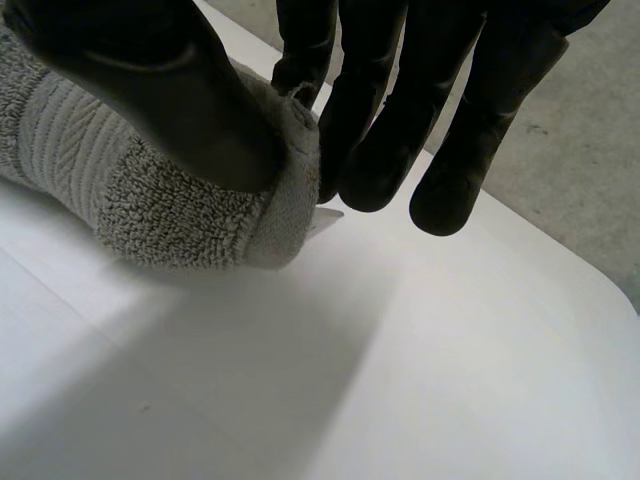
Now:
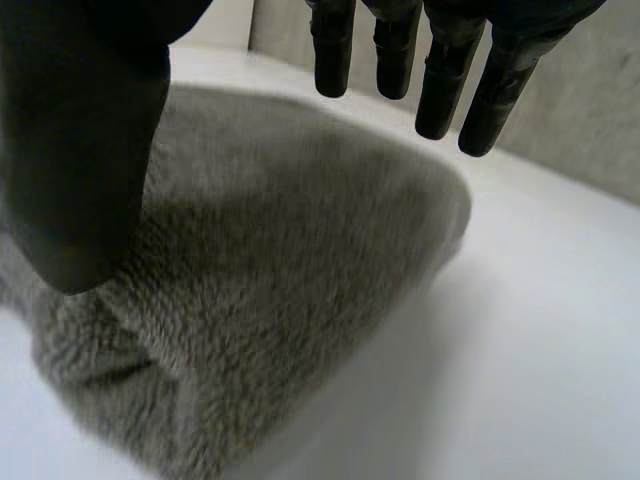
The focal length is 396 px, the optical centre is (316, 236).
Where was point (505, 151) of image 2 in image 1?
[276, 48]
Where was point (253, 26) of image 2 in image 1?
out of view
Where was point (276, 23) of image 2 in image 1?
out of view
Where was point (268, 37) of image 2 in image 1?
out of view
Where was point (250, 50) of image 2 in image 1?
out of view
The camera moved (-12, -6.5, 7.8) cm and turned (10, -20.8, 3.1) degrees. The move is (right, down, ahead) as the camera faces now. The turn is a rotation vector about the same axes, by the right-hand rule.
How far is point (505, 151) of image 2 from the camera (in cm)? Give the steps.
Same point in image 1: (276, 48)
Lens distortion: small
Without the rotation = (276, 48) rotated by (-10, 20.8, -3.1) degrees = (412, 122)
Shift in x = 412 - 505 = -93 px
Pixels from centre = 412 - 316 = 96 px
Depth = (focal length * move right - pixels from centre * move ahead) / shift = (396 * (-12) - 96 * 7.8) / (-93) = (-4752 - 748.8) / (-93) = -5500.8 / (-93) = 59.1 cm
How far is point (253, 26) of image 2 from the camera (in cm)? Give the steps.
Same point in image 1: out of view, so can't triangulate
Depth by eye ~ 84.3 cm
